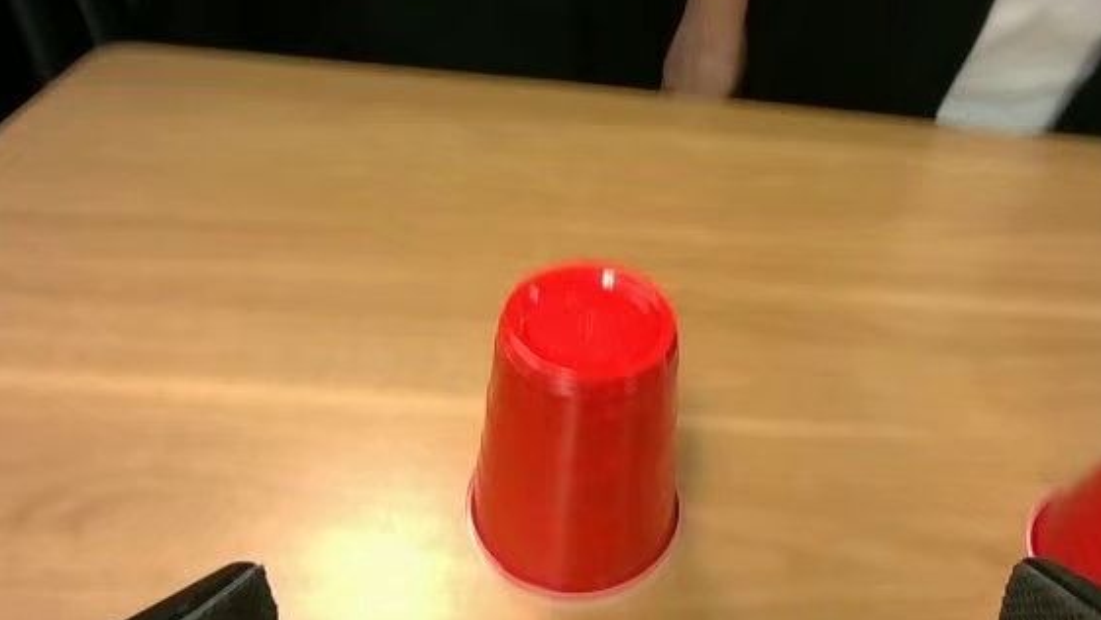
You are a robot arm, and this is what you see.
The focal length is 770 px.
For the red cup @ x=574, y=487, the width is 71 millimetres.
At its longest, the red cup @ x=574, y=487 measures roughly 132 millimetres.
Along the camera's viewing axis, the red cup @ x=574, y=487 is 277 millimetres out.
